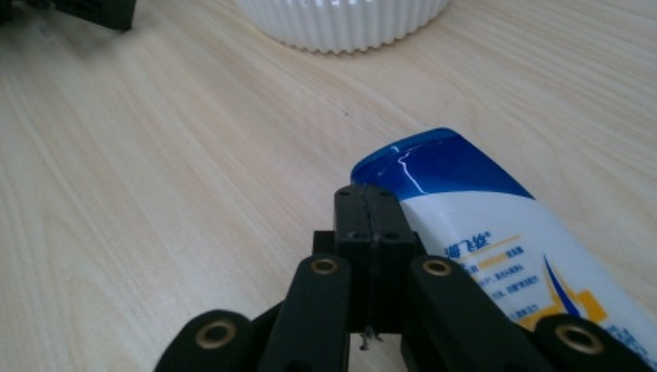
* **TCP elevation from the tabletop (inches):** 1.1
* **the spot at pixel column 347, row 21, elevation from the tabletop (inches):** 1.0
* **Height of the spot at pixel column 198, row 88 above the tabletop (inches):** 0.0
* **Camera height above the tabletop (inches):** 5.2
